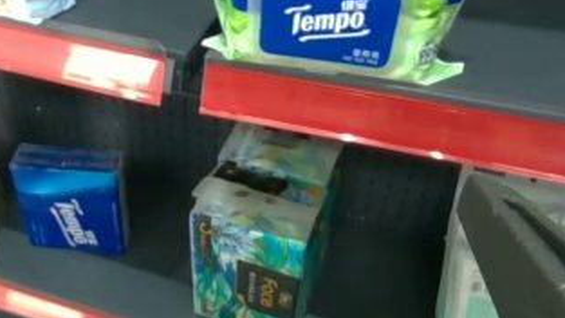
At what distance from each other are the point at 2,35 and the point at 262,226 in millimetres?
313

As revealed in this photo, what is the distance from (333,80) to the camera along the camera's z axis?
0.459m

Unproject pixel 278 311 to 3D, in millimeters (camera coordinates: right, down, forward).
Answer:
(-5, 179, 686)

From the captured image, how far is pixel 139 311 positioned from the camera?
0.746m

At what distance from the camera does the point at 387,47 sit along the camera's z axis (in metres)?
0.442

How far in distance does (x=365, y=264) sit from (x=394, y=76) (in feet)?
1.463

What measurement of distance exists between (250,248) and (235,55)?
243 millimetres

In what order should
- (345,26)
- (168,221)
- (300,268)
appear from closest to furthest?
(345,26)
(300,268)
(168,221)

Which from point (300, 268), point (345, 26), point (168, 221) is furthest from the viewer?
point (168, 221)

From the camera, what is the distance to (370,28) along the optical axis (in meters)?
0.435

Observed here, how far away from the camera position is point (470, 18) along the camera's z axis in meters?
0.556

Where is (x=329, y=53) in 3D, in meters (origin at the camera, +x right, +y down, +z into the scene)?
(0.032, -0.076, 0.450)

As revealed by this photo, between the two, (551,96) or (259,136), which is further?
(259,136)

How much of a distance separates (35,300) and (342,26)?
1.865ft

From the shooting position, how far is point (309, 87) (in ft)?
1.517

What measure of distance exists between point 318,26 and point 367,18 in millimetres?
34

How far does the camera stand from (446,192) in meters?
0.858

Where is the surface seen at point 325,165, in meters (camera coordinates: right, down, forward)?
(0.048, 0.009, 0.718)

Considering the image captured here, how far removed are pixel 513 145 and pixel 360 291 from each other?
0.416 m

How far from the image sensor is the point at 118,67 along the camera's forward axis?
0.478 meters

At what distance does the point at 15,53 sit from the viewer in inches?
19.66

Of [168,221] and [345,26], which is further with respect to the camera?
[168,221]

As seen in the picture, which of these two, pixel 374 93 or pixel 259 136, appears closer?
pixel 374 93
